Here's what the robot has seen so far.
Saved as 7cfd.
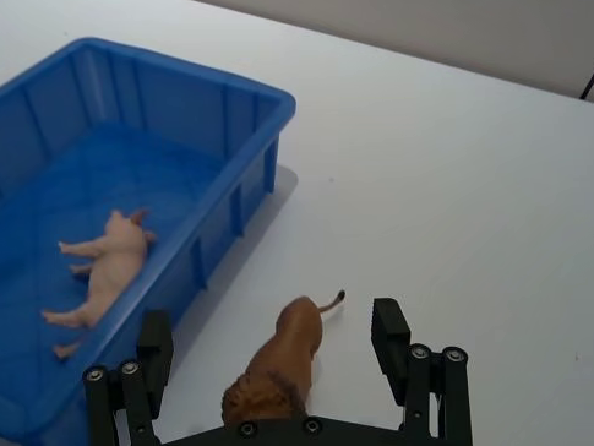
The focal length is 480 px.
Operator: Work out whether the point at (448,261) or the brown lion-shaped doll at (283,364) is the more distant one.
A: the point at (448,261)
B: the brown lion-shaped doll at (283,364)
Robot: A
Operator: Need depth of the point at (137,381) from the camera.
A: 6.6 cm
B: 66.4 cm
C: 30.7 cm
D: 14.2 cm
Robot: D
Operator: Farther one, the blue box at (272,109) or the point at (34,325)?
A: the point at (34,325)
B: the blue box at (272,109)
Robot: B
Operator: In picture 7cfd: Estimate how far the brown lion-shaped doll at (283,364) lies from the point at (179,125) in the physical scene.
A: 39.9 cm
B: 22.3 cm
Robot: B
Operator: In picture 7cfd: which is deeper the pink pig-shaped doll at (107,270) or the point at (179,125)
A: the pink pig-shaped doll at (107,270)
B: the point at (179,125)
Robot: B
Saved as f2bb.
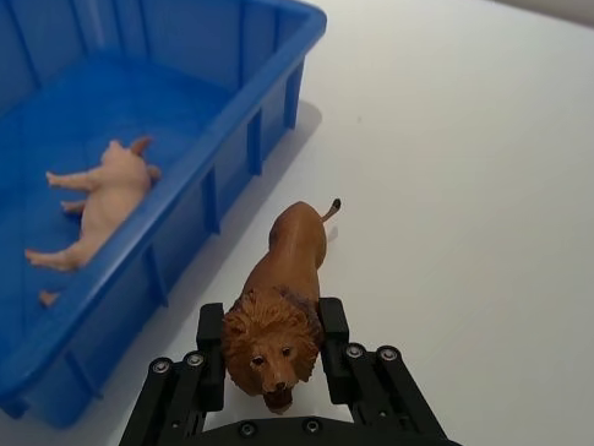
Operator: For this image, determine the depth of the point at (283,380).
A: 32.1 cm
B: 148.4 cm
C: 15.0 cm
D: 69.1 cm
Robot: C
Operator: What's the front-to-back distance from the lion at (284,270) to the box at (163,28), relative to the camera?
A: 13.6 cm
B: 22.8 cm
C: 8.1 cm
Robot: A
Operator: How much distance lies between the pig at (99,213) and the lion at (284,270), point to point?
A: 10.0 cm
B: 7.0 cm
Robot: A
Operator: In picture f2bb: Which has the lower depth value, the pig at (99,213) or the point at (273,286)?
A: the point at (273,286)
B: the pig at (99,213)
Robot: A
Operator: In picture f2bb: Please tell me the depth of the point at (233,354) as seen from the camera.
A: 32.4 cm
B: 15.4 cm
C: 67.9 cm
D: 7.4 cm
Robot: B
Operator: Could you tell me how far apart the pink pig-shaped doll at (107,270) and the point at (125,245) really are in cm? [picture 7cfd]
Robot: 1.8 cm
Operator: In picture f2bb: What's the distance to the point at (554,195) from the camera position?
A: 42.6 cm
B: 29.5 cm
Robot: B
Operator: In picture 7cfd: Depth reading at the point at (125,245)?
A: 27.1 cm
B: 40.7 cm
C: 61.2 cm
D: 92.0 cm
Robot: A
